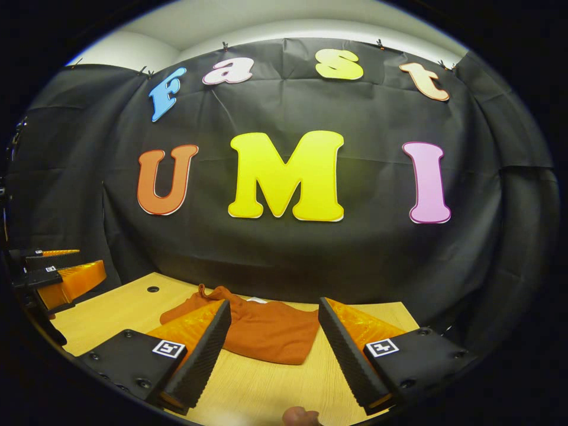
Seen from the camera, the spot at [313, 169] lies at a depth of 0.544m.
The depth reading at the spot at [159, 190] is 0.595m.
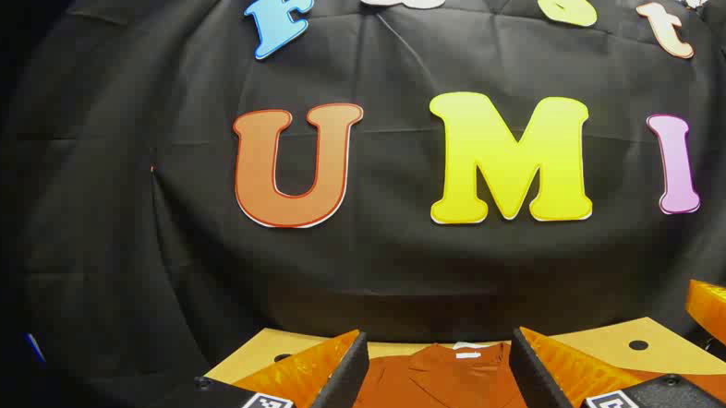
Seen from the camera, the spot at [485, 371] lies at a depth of 0.495m.
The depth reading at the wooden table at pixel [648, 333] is 0.405m.
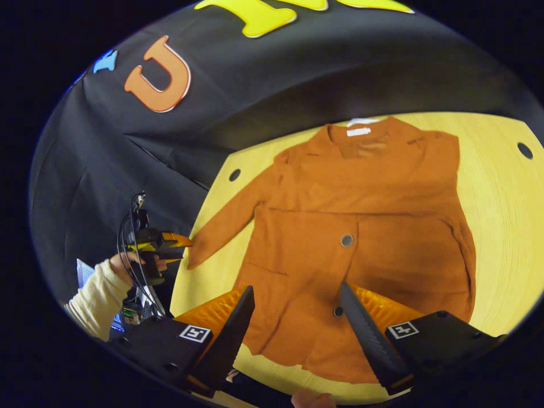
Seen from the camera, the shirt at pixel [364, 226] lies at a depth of 0.251m.
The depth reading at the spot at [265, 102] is 0.385m.
